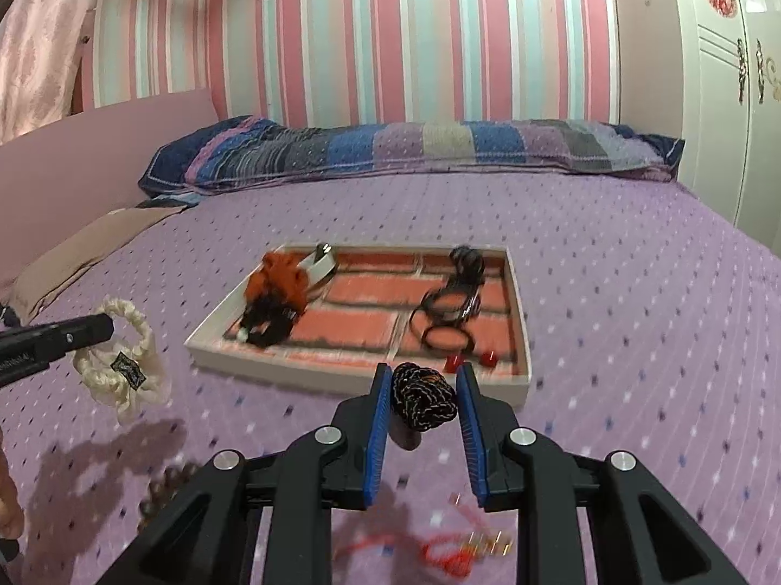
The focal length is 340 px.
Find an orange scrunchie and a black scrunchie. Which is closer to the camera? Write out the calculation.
Orange scrunchie: at (280, 277), depth ≈ 35.1 cm
Black scrunchie: at (424, 399), depth ≈ 11.0 cm
Depths: 11.0 < 35.1
Answer: black scrunchie
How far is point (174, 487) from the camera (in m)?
0.166
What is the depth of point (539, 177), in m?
0.926
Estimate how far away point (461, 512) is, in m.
0.177
